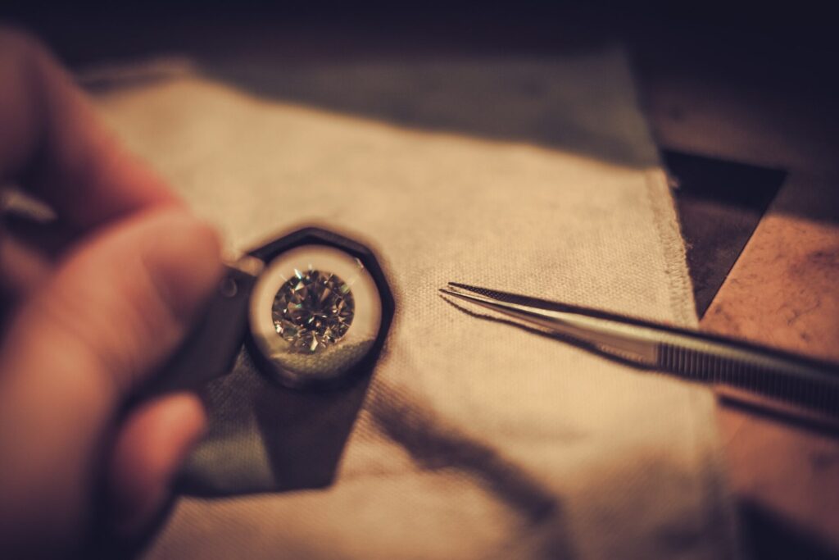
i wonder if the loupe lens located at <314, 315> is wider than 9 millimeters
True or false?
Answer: True.
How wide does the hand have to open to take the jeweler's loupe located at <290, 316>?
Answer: About 24 millimeters.
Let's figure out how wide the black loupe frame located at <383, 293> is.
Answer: About 25 millimeters.
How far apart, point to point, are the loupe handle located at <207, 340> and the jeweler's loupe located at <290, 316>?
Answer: About 16 millimeters.
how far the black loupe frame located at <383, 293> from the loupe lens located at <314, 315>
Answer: About 11 millimeters.
